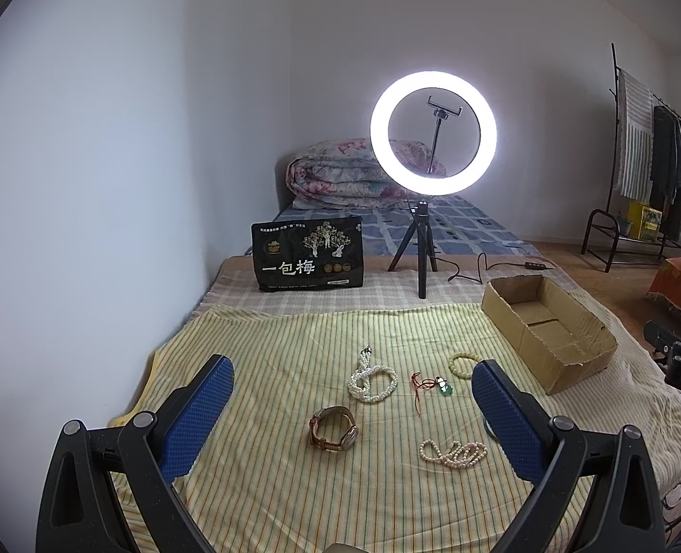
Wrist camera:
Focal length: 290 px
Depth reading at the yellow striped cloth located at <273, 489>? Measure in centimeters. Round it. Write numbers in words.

twenty-five centimetres

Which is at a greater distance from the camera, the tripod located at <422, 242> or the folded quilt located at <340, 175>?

the folded quilt

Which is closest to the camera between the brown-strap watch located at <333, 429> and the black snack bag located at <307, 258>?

the brown-strap watch

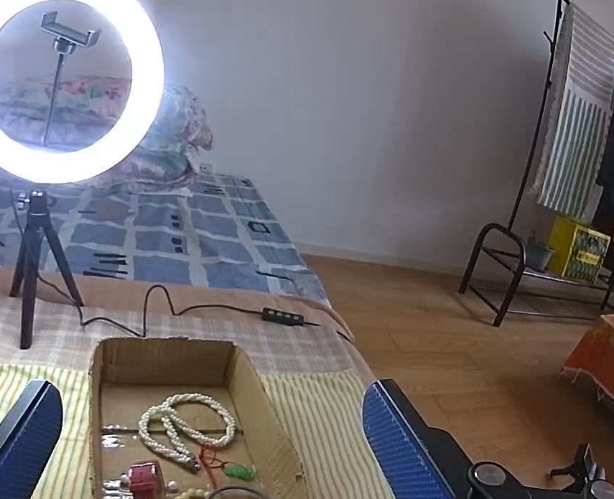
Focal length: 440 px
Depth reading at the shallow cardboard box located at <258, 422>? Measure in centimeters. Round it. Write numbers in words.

forty-three centimetres

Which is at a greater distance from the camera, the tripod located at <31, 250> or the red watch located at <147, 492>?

the tripod

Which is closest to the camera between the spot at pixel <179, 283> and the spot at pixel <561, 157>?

the spot at pixel <179, 283>

